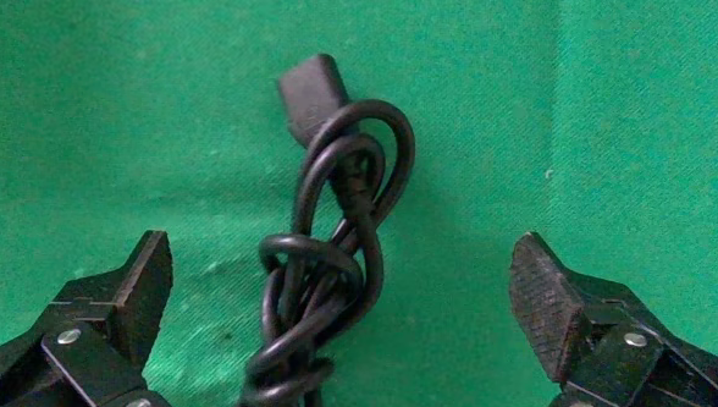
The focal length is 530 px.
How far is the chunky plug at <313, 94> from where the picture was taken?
About 0.190 m from the camera.
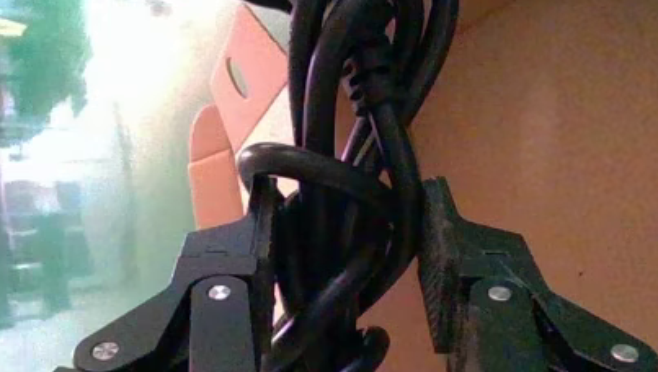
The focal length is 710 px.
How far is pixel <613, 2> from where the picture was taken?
About 0.249 m from the camera.
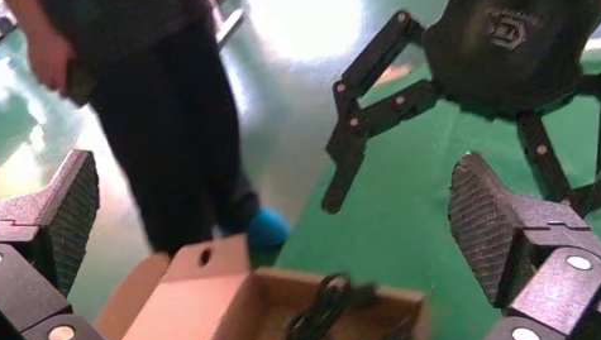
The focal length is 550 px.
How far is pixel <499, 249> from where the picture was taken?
About 0.132 m from the camera.
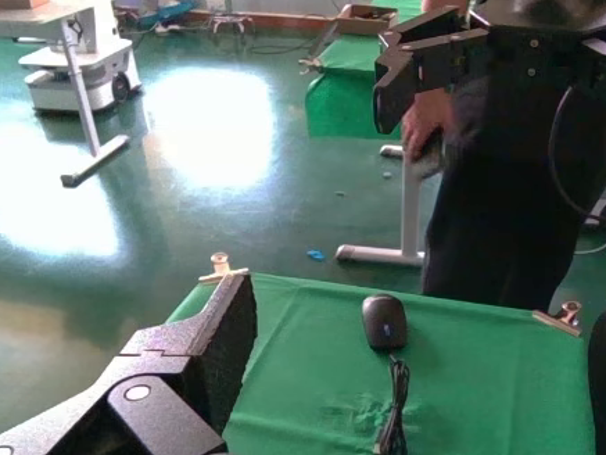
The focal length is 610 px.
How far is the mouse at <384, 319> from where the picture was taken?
About 0.808 m from the camera.
